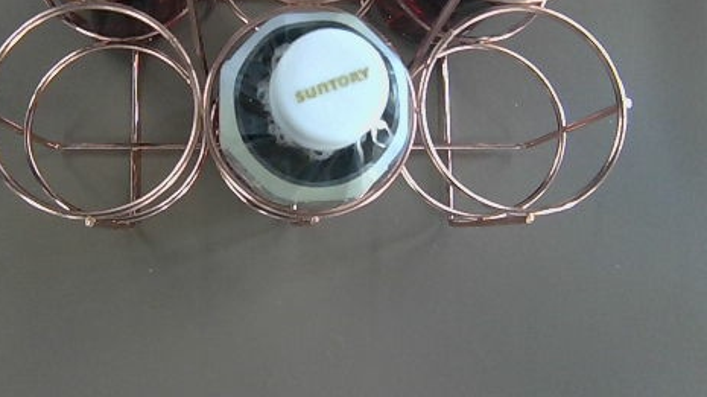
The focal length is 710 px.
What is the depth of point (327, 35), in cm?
18.3
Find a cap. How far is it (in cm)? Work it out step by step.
Position in the image: (330, 78)
Opposite edges: (301, 144), (356, 34)
Size in pixels = √((356 − 301)² + (144 − 34)²) = 123 px
Real size ≈ 3.2 cm
Distance = focal length × real size / size in pixels = 710 × 3.2 / 123 = 18.5 cm
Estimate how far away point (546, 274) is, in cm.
40.2
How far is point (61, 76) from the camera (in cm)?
39.9
